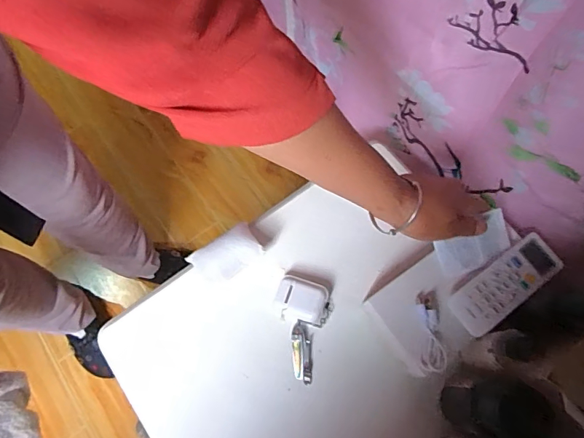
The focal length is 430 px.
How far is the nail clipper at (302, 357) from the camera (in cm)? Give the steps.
Edge pixels: (300, 323), (304, 384)
Actual size across the line of sight ≈ 7.0 cm
Size in pixels = √((304 - 300)² + (384 - 323)²) = 61 px
Distance from the camera = focal length · actual size / size in pixels = 430 · 7.0 / 61 = 49.3 cm
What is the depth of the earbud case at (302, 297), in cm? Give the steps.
Edge pixels: (276, 293), (330, 310)
Actual size across the line of sight ≈ 6.6 cm
Size in pixels = √((330 - 276)² + (310 - 293)²) = 57 px
Distance from the camera = focal length · actual size / size in pixels = 430 · 6.6 / 57 = 49.8 cm
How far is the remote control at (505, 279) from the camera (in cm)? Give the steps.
Edge pixels: (459, 321), (551, 248)
Actual size across the line of sight ≈ 12.0 cm
Size in pixels = √((551 - 459)² + (321 - 248)²) = 117 px
Distance from the camera = focal length · actual size / size in pixels = 430 · 12.0 / 117 = 44.1 cm
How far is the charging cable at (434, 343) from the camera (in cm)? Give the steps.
Edge pixels: (428, 290), (434, 372)
Actual size across the line of sight ≈ 8.3 cm
Size in pixels = √((434 - 428)² + (372 - 290)²) = 82 px
Distance from the camera = focal length · actual size / size in pixels = 430 · 8.3 / 82 = 43.5 cm
